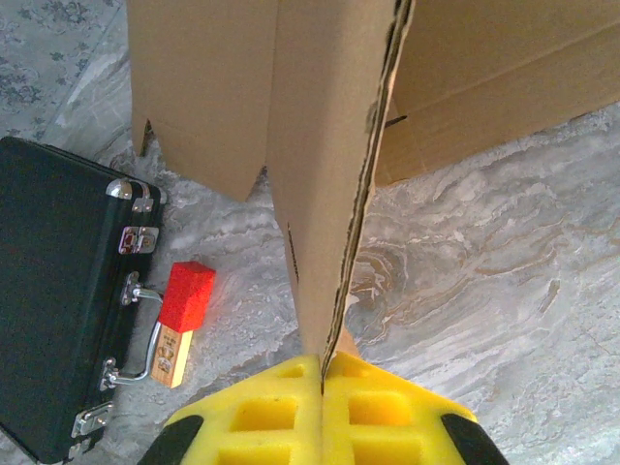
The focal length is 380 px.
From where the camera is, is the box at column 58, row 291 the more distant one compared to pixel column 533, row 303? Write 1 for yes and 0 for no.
1
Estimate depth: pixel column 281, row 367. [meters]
0.082 m
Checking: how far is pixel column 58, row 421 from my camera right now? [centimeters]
35.9 cm
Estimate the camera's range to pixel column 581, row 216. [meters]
0.251 m
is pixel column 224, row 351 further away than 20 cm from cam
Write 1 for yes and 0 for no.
1
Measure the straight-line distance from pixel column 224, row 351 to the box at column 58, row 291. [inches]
6.7 in
